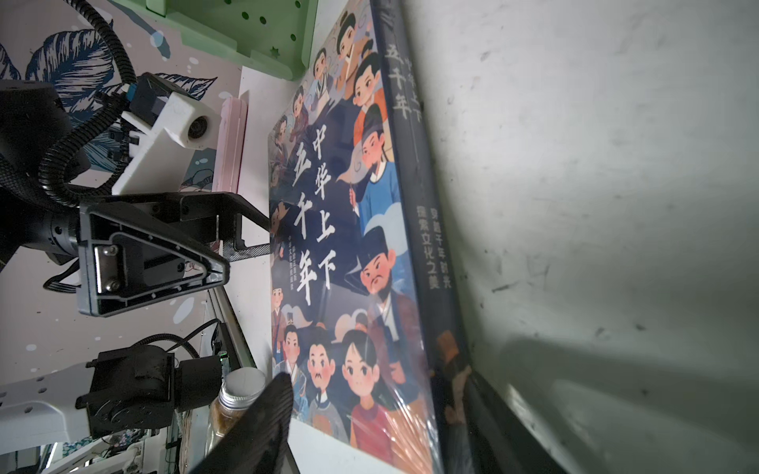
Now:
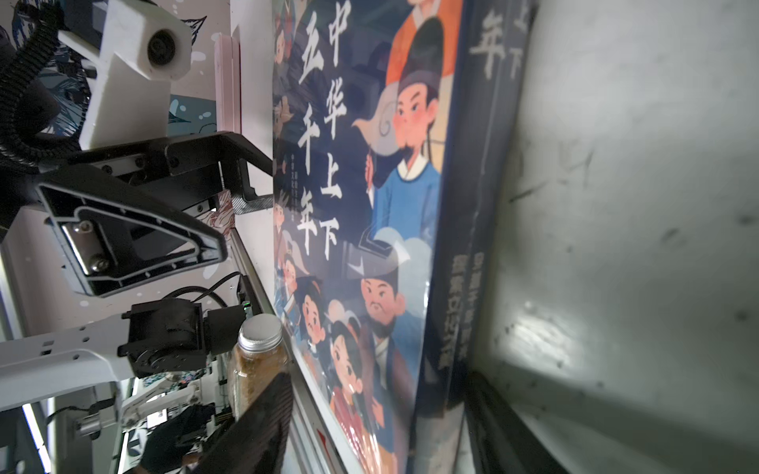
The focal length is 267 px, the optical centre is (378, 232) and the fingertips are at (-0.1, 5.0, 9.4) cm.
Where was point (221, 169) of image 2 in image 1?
[218, 222]
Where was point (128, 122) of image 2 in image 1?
[155, 177]
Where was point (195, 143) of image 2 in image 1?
[203, 198]
